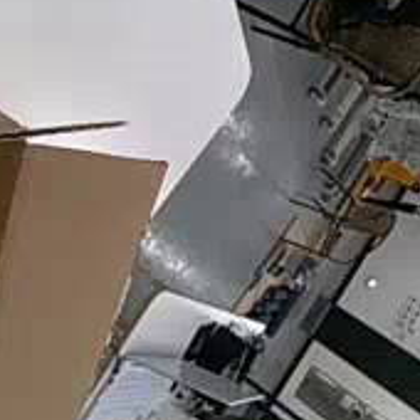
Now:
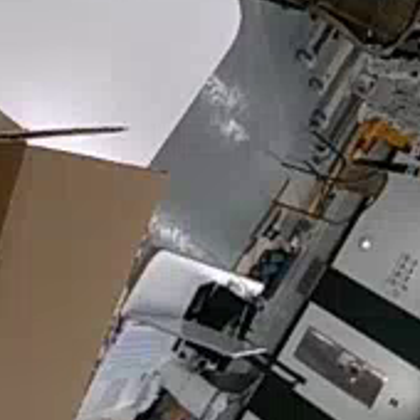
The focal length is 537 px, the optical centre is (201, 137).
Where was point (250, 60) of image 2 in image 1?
[261, 96]
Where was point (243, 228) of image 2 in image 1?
[247, 267]
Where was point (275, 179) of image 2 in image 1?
[282, 215]
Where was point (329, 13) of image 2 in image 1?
[341, 55]
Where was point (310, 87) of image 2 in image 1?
[320, 125]
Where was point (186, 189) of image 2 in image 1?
[192, 222]
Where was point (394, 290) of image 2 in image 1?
[400, 332]
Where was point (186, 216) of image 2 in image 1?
[191, 249]
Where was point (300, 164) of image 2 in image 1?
[307, 201]
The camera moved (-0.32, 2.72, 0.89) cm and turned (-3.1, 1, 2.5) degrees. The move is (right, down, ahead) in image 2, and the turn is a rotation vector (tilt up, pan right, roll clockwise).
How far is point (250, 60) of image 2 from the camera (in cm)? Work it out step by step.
Match in image 1: (261, 96)
Lens distortion: small
With the camera's turn undone = (261, 96) rotated by (3.1, -1, -2.5) degrees = (249, 64)
Shift in y = 64 - 60 = 4 px, too small to triangulate
Depth ≈ 302.9 cm
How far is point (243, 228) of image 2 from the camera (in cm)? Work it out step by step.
Match in image 1: (247, 267)
Lens distortion: small
With the camera's turn undone = (247, 267) rotated by (3.1, -1, -2.5) degrees = (242, 235)
Shift in y = 235 - 228 = 7 px, too small to triangulate
Depth ≈ 420.5 cm
